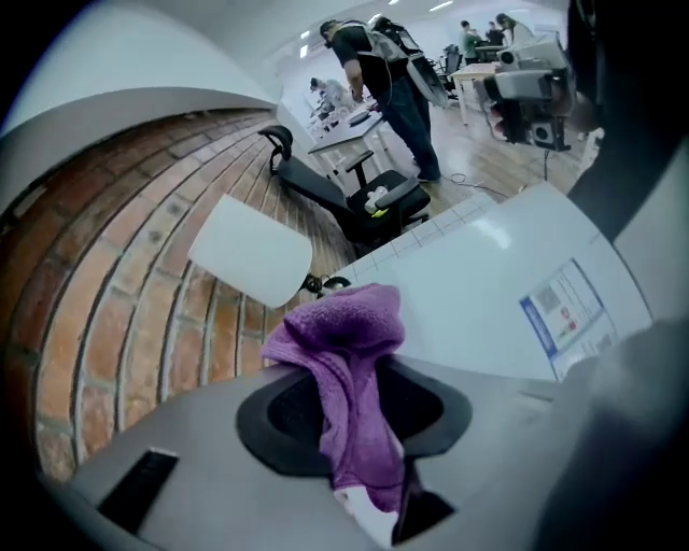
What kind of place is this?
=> It is an indoor office or workshop-like room with desks and people working.
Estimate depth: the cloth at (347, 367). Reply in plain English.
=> The cloth at (347, 367) appears at a camera distance of 9.2 centimeters.
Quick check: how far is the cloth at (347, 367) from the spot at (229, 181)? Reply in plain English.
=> The distance of the cloth at (347, 367) from the spot at (229, 181) is about 62.3 centimeters.
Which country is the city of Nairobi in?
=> Nairobi is in Kenya.
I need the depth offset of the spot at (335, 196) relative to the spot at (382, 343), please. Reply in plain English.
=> The camera's distance to the spot at (335, 196) is greater than its distance to the spot at (382, 343) by 78.1 centimeters.
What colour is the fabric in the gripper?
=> The fabric is purple.
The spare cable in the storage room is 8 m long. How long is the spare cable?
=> 8 m
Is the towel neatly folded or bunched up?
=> The towel is bunched up and hanging down.
